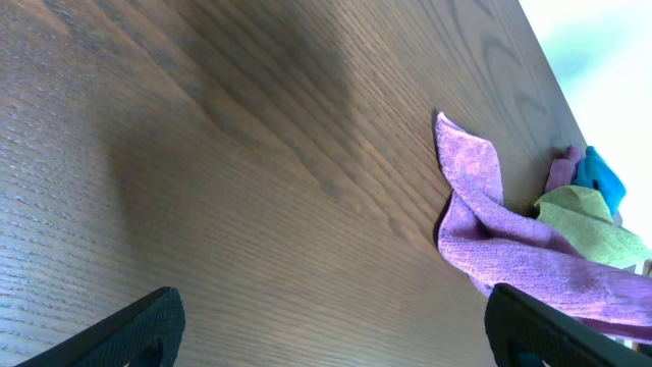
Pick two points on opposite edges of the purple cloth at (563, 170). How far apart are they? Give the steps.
Physical size ≈ 3.8 cm
Opposite edges: (551, 167), (576, 174)
Size in the image = √((576 − 551)² + (174 − 167)²) = 26 px
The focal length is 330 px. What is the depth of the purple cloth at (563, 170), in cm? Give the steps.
Depth = focal length × physical size ÷ size in the image = 330 × 3.8 ÷ 26 = 48.2 cm
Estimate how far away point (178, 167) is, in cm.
18.1
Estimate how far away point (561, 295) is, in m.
0.30
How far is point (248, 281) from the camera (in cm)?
21.1
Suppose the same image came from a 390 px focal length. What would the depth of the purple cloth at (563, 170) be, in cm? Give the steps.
Depth = focal length × physical size ÷ size in the image = 390 × 3.8 ÷ 26 = 57.0 cm
